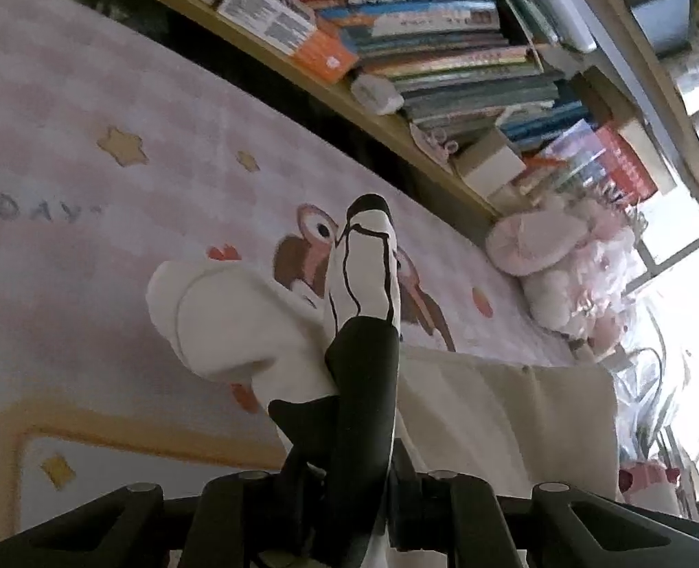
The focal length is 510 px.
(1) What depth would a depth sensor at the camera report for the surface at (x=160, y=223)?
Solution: 28.8 cm
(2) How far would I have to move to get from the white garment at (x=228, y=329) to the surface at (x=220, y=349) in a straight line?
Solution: 0.6 cm
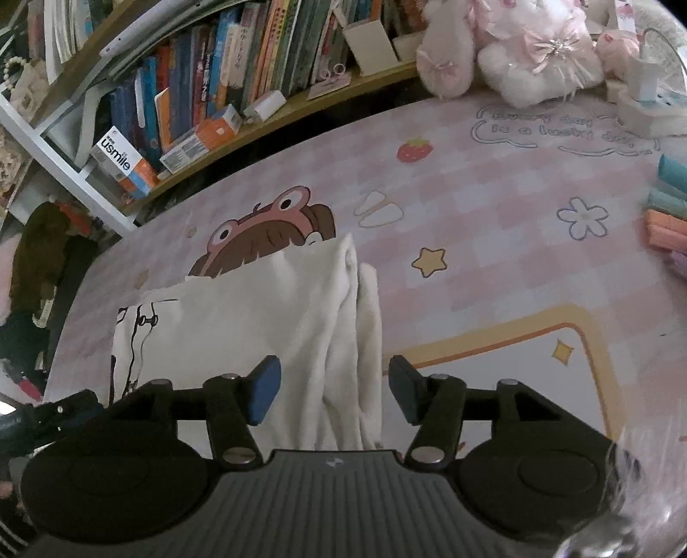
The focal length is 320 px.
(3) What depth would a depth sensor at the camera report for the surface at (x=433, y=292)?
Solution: 20.9 cm
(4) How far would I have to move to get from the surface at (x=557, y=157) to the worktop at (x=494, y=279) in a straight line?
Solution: 14.4 cm
